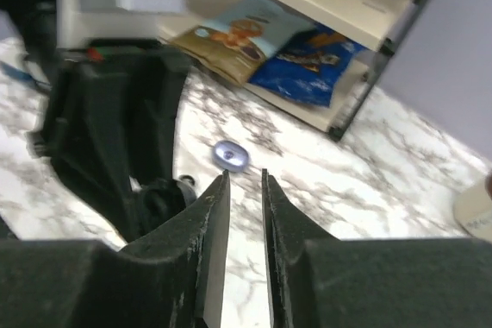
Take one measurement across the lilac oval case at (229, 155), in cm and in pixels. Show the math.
True span ≈ 6.1 cm
Edges: (213, 149), (247, 163)
Span in pixels = √((247 − 213)² + (163 − 149)²) = 37 px
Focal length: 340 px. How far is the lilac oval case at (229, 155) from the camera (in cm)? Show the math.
Distance from the camera = focal length × true span / span in pixels = 340 × 6.1 / 37 = 56.1 cm
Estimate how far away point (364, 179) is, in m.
0.62
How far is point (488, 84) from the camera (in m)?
0.64
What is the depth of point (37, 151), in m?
0.22
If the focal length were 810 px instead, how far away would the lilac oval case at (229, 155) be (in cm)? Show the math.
Distance from the camera = focal length × true span / span in pixels = 810 × 6.1 / 37 = 133.5 cm
